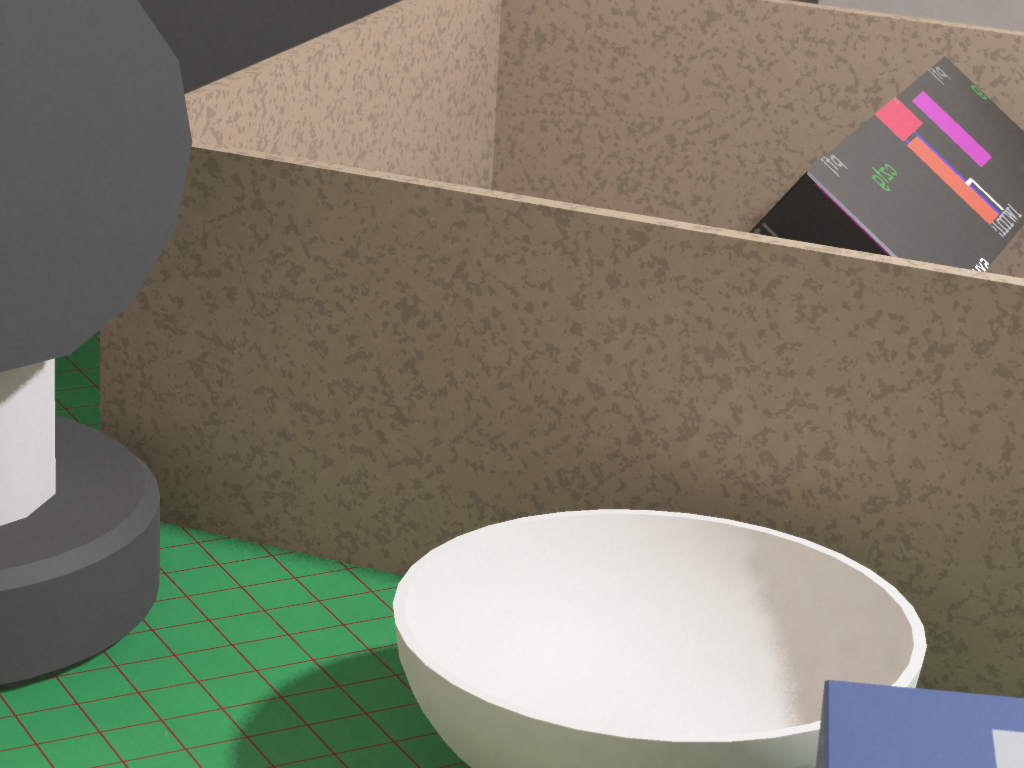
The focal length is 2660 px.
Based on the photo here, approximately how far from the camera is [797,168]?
1011 millimetres

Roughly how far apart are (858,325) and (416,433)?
0.138m

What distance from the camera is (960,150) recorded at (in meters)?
0.891

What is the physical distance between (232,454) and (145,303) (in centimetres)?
5.2

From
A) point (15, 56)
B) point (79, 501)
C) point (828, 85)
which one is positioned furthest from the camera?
point (828, 85)

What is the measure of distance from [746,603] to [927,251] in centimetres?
15.3

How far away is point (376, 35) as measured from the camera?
36.71 inches

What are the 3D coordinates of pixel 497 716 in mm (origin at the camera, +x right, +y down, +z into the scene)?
(-3, 77, 612)

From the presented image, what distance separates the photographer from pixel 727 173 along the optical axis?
3.355ft

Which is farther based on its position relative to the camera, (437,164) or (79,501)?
(437,164)

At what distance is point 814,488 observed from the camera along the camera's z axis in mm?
724

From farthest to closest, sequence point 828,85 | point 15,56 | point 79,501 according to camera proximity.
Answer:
1. point 828,85
2. point 79,501
3. point 15,56

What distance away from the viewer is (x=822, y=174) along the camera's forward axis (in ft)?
2.630

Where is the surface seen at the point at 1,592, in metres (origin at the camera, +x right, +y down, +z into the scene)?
(-0.132, 0.054, 0.689)

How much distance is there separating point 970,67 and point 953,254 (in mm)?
171

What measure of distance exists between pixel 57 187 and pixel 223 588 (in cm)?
14.7

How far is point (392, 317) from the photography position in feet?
2.489

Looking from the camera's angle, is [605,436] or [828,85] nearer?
[605,436]

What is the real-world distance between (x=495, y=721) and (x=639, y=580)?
118 millimetres

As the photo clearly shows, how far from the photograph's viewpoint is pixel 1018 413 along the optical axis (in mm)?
695

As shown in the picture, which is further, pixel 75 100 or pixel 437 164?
pixel 437 164

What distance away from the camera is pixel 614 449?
74.4cm

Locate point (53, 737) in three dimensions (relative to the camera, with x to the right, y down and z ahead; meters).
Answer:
(-0.117, 0.091, 0.680)
